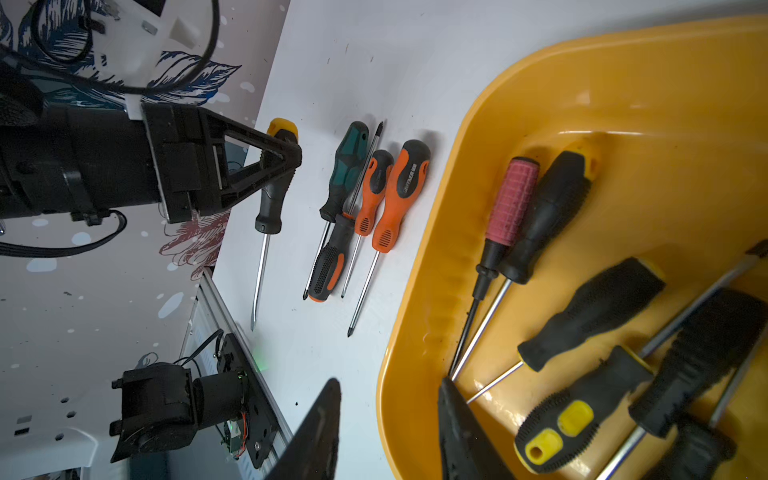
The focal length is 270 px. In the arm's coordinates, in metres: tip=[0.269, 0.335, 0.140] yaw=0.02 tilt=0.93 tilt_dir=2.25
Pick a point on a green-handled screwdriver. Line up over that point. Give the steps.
Green-handled screwdriver: pixel (346, 166)
Where the gripper would land: (498, 348)
Error right in the image ~ -0.130 m
Error up in the image ~ 0.157 m
Image right, in the arm's axes = (cos(yaw), sin(yaw)) = (cos(0.02), sin(0.02)) = (1.000, 0.020)
Image up, in the arm's axes = (-sin(yaw), cos(yaw)) = (-0.020, 1.000)
Move = error right * image right + error up * image up = -0.130 * (1.000, 0.020) + 0.157 * (-0.020, 1.000) = (-0.133, 0.154) m
Target = tip + move = (0.269, 0.335) + (-0.133, 0.154) = (0.136, 0.489) m
Distance to move = sqrt((-0.133)**2 + 0.154**2) = 0.203 m
Lined up to begin with (within 0.02 m)? 0.203 >= 0.02, so no
